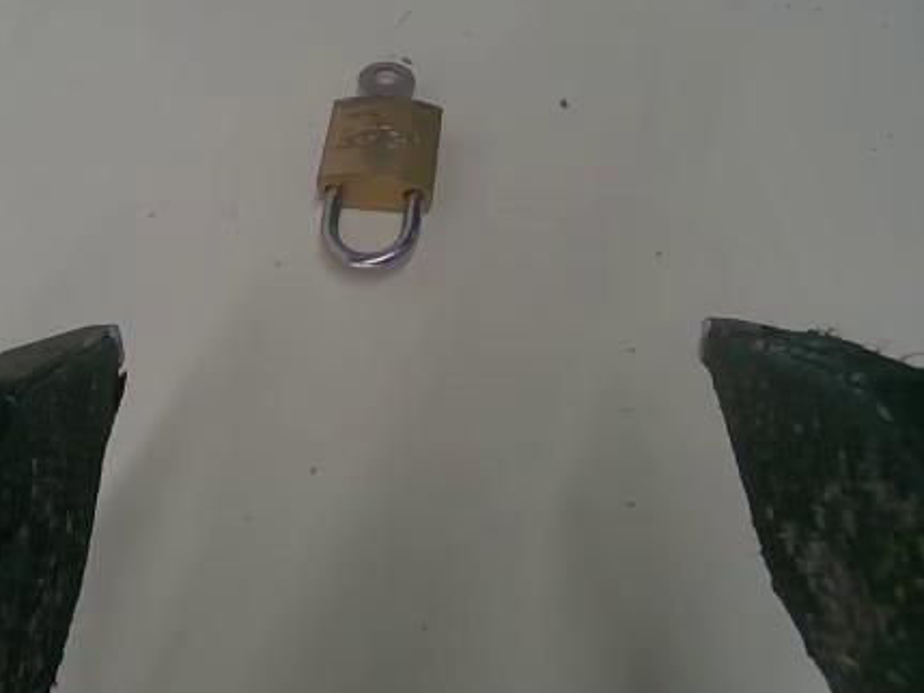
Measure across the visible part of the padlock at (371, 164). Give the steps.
Real size ≈ 2.3 cm
Edges: (321, 156), (433, 175)
Apparent size = sqrt((433 - 321)^2 + (175 - 156)^2) = 114 px
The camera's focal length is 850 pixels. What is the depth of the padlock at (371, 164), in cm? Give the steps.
Depth = focal length * real size / apparent size = 850 * 2.3 / 114 = 17.1 cm
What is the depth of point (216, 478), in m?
0.140
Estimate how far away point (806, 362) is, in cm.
8.2
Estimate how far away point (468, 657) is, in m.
0.122
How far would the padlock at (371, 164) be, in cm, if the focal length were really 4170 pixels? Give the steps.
Depth = focal length * real size / apparent size = 4170 * 2.3 / 114 = 84.1 cm
